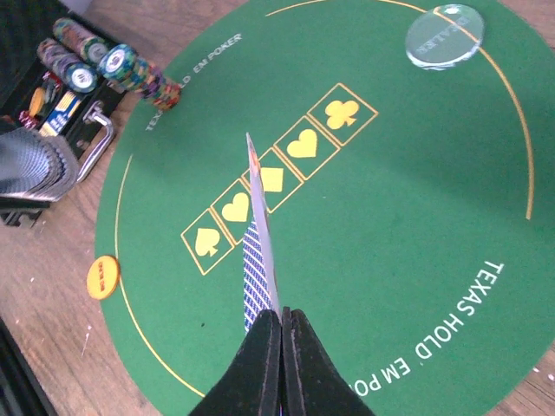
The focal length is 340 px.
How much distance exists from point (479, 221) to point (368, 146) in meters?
0.107

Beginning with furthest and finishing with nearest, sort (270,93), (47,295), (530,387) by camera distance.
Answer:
(47,295)
(270,93)
(530,387)

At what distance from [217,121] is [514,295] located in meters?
0.318

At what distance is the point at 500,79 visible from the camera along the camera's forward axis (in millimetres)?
267

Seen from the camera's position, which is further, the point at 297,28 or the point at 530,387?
the point at 297,28

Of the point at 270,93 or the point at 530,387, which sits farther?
the point at 270,93

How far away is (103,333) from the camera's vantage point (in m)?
0.371

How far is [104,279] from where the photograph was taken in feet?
1.262

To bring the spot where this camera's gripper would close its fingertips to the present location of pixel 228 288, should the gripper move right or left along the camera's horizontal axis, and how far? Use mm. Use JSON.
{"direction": "left", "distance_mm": 46}

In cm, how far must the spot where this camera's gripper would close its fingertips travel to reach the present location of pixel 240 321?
22.2

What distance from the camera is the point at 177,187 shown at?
38.1cm

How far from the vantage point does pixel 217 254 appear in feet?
1.095

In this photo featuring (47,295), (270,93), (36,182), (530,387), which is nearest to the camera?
(530,387)

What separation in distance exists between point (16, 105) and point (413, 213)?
0.632 metres

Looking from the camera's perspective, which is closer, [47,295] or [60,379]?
[60,379]

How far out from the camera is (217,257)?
333mm

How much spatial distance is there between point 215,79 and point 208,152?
9.7 centimetres

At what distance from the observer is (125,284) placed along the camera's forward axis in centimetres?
37.5

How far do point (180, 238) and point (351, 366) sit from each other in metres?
0.208

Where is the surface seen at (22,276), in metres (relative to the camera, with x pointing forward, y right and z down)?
(0.462, -0.351, 0.094)

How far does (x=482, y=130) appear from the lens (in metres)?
0.262

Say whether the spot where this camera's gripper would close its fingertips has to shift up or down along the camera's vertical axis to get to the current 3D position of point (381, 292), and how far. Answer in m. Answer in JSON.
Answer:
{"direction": "down", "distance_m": 0.031}

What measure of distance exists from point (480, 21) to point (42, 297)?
567mm

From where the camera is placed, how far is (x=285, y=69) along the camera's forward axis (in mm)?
362

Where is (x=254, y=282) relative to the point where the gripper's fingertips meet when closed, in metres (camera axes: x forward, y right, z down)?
(0.013, -0.008, -0.011)

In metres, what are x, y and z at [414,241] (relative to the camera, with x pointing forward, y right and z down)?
(0.261, 0.107, 0.026)

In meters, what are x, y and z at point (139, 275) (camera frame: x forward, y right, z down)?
(0.369, -0.150, 0.074)
